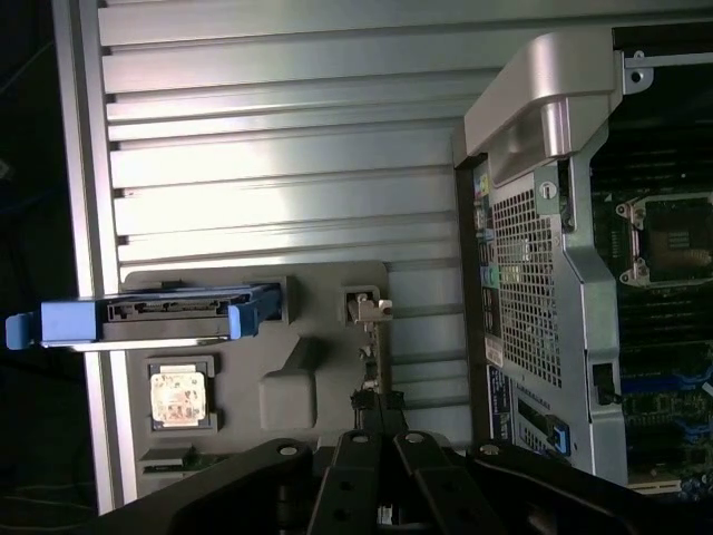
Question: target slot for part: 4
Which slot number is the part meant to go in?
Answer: The part should go in slot 4.

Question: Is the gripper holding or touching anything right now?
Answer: Looks like a small metal connector-like part

Question: Of the spot at pixel (335, 264) and the spot at pixel (195, 314), which is a longer way from the camera?
Answer: spot at pixel (335, 264)

Question: Quick one: depth of the point at (177, 398)? Measure in millimetres. Leave out the unit.
Answer: 350

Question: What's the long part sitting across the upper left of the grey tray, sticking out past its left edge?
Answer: It's a drive caddy or bracket with blue plastic ends and a dark middle section.

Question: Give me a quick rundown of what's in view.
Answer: A grey tray of computer parts sits on a ribbed metal surface, with a blue-ended bracket and a square chip among the parts. On the right is an open metal computer case with a circuit board inside. Black gripper parts come in from the bottom edge.

